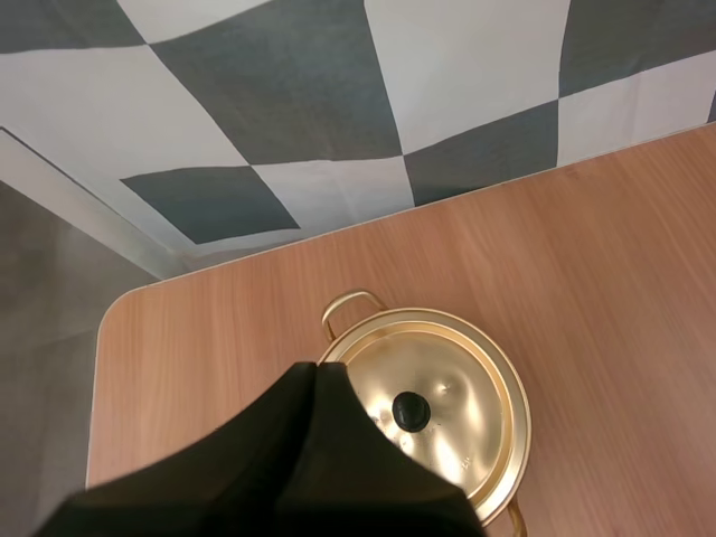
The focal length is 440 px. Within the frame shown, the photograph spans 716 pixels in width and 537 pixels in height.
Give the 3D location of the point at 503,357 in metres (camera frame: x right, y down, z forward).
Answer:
(0.104, 0.068, 0.326)

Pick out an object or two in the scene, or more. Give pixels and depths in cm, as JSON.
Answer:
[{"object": "knob", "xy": [412, 412], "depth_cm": 29.9}, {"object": "lid", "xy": [464, 397], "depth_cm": 32.5}]

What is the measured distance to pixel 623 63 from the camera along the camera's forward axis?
390 mm

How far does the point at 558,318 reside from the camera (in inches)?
15.72

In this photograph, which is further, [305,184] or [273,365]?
[305,184]

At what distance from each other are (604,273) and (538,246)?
2.52 inches

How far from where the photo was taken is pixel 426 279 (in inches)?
17.51

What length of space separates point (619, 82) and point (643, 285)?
0.629 ft

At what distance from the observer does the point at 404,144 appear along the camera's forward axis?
1.368 ft

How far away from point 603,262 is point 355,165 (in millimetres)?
257

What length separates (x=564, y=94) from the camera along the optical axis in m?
0.41

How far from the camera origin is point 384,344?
0.36 meters

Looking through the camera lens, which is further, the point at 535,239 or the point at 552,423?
the point at 535,239

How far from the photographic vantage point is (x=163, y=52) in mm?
319

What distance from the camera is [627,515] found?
1.074ft

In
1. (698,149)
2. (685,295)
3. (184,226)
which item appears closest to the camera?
(685,295)

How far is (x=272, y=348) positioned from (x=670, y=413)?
36.0cm

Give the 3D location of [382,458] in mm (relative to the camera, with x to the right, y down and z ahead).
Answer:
(2, 29, 66)
